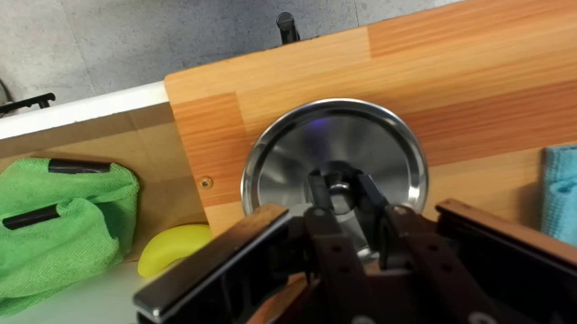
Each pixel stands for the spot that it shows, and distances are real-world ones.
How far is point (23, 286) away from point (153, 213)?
4.32 inches

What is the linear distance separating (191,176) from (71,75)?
0.656 metres

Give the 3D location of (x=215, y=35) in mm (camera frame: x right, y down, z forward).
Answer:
(-155, -271, 705)

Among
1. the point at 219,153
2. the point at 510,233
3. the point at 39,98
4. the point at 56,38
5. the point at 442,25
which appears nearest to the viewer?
the point at 510,233

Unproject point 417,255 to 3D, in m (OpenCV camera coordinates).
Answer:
(0.036, 0.026, 0.093)

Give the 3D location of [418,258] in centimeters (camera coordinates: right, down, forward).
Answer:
(3.6, 2.7, 9.2)

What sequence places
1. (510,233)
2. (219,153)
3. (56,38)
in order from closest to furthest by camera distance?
(510,233) → (219,153) → (56,38)

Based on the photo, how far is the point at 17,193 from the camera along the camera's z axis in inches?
11.16

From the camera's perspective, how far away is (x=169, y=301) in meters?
0.080

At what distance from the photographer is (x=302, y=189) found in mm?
178

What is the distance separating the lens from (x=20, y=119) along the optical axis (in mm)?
201

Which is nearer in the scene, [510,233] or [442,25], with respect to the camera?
[510,233]

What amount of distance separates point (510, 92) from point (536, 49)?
0.021m

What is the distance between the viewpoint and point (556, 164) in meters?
0.161

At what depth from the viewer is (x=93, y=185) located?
282 mm

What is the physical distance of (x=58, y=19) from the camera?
72.3 cm

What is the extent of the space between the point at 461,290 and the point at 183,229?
0.835 feet

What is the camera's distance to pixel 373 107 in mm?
161

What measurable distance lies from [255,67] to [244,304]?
4.47 inches

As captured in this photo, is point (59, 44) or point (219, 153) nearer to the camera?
point (219, 153)

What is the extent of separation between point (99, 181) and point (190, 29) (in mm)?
523

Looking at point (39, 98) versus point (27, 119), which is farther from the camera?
point (39, 98)

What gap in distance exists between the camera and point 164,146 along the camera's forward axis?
0.911ft
